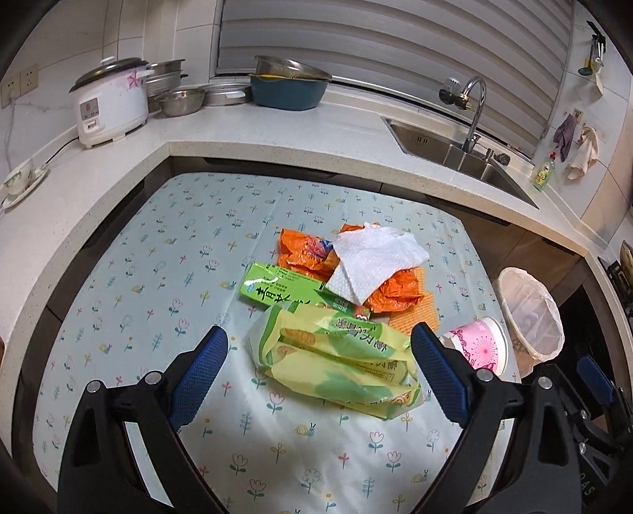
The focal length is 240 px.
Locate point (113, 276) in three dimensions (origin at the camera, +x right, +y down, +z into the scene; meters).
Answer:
(-0.308, 0.029, 0.272)

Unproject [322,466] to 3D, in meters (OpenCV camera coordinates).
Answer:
(0.005, 0.198, 0.167)

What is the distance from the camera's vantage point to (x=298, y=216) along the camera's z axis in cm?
41.3

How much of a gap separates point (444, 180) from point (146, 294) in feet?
1.985

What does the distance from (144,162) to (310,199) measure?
0.358m

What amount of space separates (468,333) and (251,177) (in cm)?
49.0

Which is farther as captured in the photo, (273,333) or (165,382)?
(273,333)

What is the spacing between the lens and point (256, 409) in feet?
0.659

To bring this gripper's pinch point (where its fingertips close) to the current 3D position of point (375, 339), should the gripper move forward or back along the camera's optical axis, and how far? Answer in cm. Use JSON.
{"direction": "forward", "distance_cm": 4.8}

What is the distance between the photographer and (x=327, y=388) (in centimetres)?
16.3

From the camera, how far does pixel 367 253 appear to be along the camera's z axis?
0.272 metres

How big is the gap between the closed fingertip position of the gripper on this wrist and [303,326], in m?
0.066

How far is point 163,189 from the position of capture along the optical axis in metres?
0.437

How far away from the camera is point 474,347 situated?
0.241m

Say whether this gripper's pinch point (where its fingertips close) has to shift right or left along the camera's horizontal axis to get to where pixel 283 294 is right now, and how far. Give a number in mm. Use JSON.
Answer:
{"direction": "left", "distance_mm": 38}

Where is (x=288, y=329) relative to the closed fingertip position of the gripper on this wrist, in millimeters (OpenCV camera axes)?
(-24, 25, 63)

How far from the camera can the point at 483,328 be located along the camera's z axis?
0.254 metres

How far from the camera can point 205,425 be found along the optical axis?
0.178 meters

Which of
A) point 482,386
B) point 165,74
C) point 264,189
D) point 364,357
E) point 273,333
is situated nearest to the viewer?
point 482,386

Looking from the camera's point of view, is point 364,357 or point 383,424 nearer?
point 364,357

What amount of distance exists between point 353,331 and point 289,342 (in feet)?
0.177

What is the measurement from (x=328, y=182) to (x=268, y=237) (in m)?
0.217

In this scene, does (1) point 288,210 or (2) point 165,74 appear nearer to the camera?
(1) point 288,210

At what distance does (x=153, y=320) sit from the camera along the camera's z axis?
244 mm

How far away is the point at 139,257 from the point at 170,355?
17.9 cm

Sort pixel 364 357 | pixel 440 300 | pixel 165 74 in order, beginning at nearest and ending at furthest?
pixel 364 357
pixel 440 300
pixel 165 74

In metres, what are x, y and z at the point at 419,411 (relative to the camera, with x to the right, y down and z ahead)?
(0.113, 0.171, 0.213)
